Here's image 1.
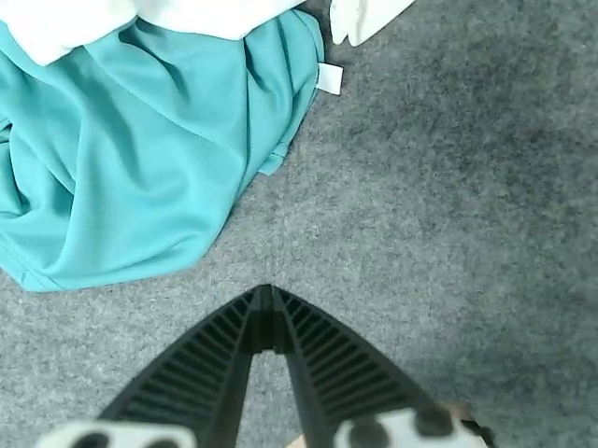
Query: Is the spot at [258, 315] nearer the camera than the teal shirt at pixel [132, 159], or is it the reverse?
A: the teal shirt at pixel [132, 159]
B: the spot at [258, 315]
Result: B
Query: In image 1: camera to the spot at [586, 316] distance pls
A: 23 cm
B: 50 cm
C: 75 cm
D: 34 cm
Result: A
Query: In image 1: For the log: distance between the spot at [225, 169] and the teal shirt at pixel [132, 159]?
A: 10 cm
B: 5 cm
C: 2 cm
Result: B
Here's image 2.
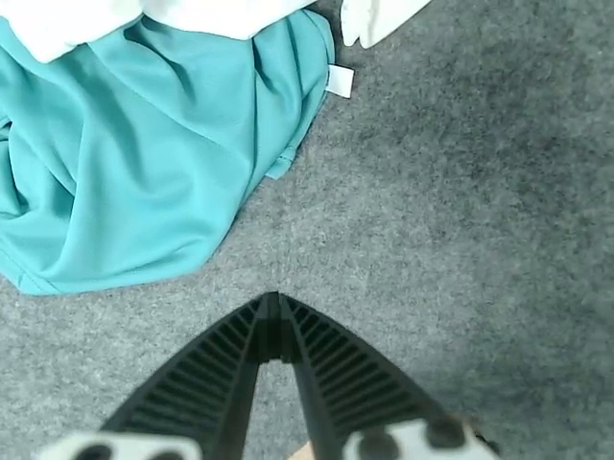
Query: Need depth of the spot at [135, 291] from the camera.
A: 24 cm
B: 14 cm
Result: A
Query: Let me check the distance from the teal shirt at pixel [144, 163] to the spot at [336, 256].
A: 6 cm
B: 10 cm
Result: B
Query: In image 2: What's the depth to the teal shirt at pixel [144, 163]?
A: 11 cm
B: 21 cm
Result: B
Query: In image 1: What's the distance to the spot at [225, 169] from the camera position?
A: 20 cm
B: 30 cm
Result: A
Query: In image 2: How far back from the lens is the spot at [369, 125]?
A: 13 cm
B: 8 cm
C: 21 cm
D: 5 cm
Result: C
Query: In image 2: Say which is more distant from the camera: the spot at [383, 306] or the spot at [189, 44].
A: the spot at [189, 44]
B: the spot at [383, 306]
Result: B
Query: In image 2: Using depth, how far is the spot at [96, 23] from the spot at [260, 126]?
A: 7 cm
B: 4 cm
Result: A
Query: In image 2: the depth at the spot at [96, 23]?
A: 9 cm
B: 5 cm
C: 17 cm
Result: C
